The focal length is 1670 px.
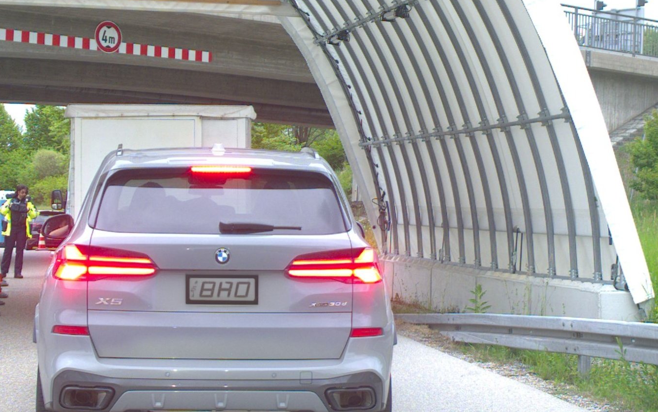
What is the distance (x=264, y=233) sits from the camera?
8.55 metres

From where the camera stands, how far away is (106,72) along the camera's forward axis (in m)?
45.0

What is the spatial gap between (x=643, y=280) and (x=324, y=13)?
1039 cm

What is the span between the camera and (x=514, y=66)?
19.2 m

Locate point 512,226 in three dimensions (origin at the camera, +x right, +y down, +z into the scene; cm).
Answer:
(232, 26, 2120)

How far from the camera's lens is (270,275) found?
28.1ft

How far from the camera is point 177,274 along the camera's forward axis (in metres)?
8.52

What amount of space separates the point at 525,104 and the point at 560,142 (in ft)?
2.88

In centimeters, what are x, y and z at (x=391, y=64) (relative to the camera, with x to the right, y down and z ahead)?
(92, -205, 2444)

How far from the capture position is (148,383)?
8.43 meters

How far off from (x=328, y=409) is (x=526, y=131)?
11.6 meters

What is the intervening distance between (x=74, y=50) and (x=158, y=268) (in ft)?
100

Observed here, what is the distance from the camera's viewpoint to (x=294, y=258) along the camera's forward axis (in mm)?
8564

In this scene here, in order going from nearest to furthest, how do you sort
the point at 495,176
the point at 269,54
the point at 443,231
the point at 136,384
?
1. the point at 136,384
2. the point at 495,176
3. the point at 443,231
4. the point at 269,54

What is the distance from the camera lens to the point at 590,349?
44.9ft

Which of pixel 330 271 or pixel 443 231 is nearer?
pixel 330 271

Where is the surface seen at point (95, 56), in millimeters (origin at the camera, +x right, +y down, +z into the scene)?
(-5436, -3440, 38916)

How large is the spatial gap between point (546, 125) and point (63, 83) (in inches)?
1102

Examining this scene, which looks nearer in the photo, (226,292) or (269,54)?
(226,292)

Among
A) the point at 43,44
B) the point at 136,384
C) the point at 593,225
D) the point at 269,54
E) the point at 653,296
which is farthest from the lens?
the point at 269,54

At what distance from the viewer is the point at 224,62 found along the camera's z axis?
41006 mm

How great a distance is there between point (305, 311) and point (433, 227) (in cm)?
1624

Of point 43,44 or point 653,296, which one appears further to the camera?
point 43,44
